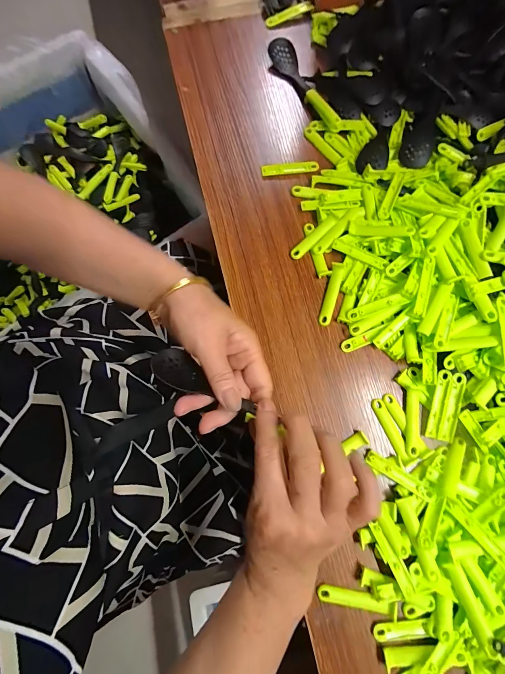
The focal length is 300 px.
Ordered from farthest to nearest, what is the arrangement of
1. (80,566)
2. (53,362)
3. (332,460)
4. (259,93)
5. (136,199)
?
1. (136,199)
2. (259,93)
3. (53,362)
4. (80,566)
5. (332,460)

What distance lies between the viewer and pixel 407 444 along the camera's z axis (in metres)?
0.31

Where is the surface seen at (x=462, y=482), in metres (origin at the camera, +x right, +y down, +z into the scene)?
(0.221, 0.153, 0.294)

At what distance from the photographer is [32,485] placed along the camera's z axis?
0.718 feet

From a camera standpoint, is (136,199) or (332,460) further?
(136,199)

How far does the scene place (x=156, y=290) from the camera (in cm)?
29.2

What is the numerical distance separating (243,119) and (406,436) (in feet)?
1.54

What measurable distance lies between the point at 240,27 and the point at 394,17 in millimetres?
230

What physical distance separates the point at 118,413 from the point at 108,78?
768mm

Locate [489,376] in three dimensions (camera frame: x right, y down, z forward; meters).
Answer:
(0.255, 0.043, 0.300)

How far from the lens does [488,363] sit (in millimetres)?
300

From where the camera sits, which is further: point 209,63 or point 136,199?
point 136,199

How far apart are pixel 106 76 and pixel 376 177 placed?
0.70 meters

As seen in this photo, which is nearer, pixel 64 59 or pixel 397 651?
pixel 397 651

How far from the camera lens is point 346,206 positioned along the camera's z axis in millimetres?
383

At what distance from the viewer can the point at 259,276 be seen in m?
0.37

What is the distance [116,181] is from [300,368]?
2.132 feet

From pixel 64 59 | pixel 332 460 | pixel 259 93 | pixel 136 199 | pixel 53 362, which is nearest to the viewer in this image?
pixel 332 460

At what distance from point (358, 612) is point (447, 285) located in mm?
354

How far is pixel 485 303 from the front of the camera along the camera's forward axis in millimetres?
307

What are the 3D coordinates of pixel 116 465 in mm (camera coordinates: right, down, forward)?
(-148, 142, 344)

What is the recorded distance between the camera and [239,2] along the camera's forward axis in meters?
0.50

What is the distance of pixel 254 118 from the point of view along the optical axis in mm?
438
